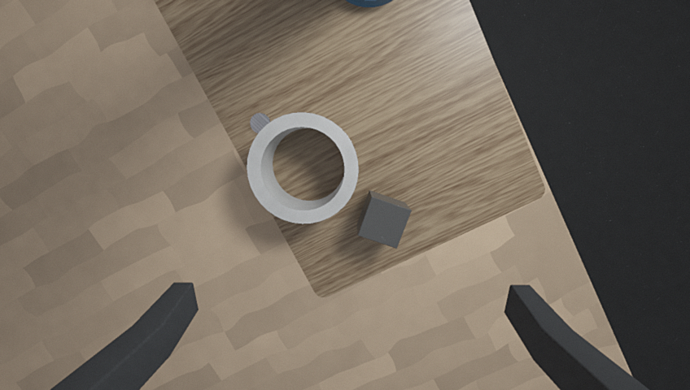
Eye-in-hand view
how far ahead along the gripper direction is the cube
Answer in millimeters. 202
With depth held fixed, what translation aligns the gripper with the spot at column 279, row 124? Answer in millimeters. Positive means right and up. [-63, +18]
tcp to the roll of tape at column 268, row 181 along the approach axis, how far
Answer in millimeters. 219
Tell the distance of the fingers tips to the spot at column 336, row 62. Answer in millimeters. 280
Where is the cube left-right relative to the gripper fingers, and how far? Answer in millimeters. Positive means right. +32
What's the horizontal offset of the coin from the tool tip in this view? Answer in millimeters. Count right as positive. -93
